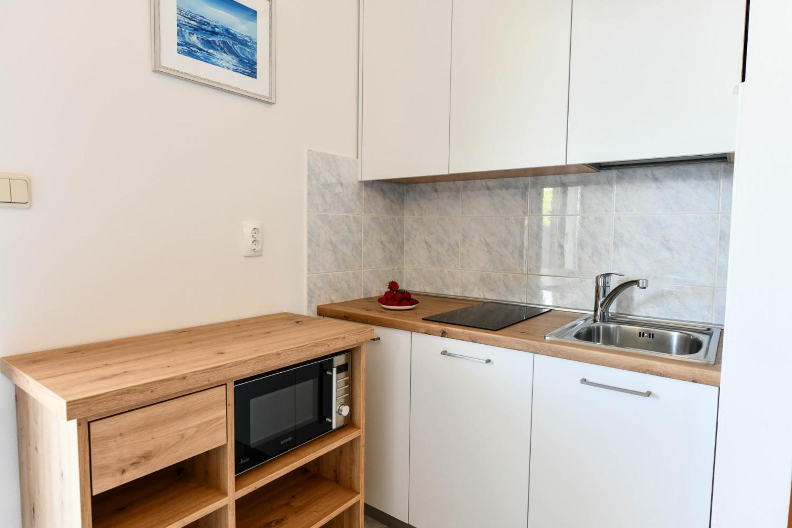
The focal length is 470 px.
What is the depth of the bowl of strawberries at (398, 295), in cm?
204.7
